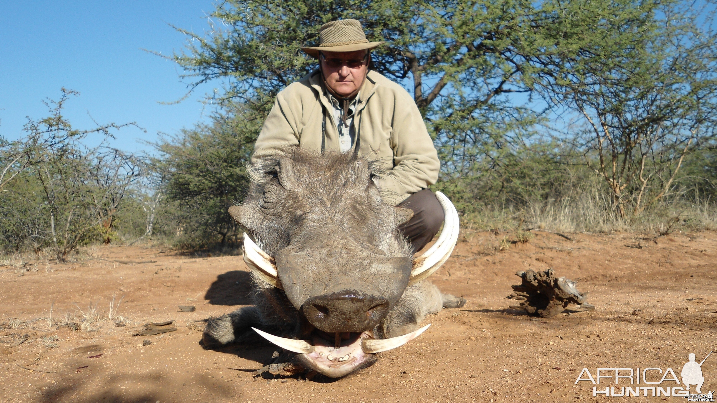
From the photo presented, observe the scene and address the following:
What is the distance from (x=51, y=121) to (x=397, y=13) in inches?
203

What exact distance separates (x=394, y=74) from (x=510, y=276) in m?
4.38

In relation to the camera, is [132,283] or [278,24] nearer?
[132,283]

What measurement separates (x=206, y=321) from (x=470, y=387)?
2.20m

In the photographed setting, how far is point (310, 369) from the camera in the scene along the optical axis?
217cm

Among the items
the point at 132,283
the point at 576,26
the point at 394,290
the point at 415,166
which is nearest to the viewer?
the point at 394,290

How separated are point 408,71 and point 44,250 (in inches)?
256

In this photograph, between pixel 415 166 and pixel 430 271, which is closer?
pixel 430 271

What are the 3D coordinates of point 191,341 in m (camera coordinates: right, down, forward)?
(-1.09, 0.91, 3.08)

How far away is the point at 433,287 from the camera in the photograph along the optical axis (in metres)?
4.02

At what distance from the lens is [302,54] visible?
742 centimetres

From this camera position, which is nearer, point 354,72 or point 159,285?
point 354,72

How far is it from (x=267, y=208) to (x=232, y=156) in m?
7.19

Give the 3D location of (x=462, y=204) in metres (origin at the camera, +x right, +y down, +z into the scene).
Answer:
(1.68, 0.05, 7.59)

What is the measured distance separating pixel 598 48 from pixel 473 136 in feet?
7.38

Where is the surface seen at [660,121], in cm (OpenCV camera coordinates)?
(512, -136, 799)

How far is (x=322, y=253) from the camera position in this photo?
6.28 ft

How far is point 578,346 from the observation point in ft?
8.08

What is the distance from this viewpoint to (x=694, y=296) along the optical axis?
3.55 metres

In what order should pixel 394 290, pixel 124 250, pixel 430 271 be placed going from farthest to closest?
pixel 124 250 > pixel 430 271 > pixel 394 290

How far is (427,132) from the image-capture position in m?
3.53

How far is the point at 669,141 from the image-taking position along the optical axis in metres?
9.03

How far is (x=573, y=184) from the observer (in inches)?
398
